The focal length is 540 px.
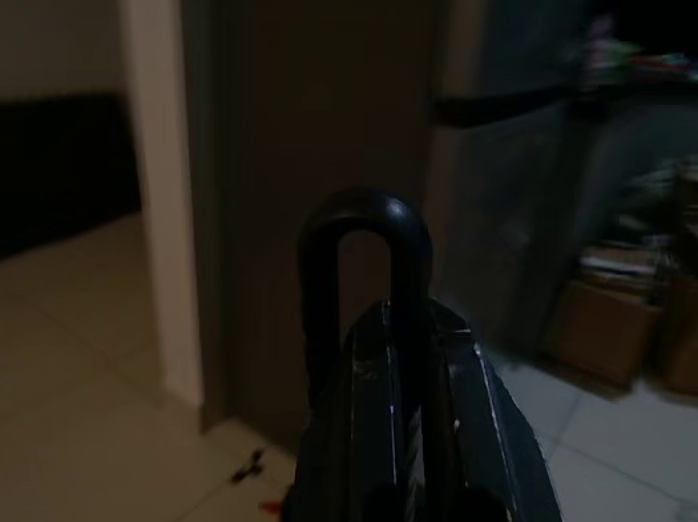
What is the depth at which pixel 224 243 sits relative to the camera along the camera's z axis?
1.047 meters

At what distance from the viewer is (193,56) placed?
2.955 feet

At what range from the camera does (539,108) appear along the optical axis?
942 mm

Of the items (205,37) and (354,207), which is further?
(205,37)

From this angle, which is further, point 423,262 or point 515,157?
point 515,157

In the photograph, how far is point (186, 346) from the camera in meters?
1.119

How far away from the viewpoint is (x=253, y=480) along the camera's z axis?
3.618 ft

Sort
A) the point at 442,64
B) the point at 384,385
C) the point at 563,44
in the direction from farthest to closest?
the point at 563,44
the point at 442,64
the point at 384,385

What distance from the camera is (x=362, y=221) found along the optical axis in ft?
0.272

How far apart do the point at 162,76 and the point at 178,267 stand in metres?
0.351

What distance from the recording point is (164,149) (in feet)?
3.187

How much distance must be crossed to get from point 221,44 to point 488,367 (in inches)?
37.18

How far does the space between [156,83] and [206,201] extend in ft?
0.719

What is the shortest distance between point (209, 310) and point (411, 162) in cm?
53.8

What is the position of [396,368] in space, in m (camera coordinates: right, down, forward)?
(0.007, 0.016, 0.083)

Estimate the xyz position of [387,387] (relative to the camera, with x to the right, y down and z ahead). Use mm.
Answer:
(6, 18, 79)

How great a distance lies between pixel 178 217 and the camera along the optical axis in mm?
1002

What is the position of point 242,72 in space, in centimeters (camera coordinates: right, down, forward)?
(-17.8, -31.8, 90.7)

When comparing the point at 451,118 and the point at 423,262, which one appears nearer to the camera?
the point at 423,262

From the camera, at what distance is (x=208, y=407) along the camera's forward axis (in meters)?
1.188

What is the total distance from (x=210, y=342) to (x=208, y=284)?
0.130 m

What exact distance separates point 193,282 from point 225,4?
497 millimetres

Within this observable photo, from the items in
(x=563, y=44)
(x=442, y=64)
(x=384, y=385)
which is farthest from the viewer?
(x=563, y=44)
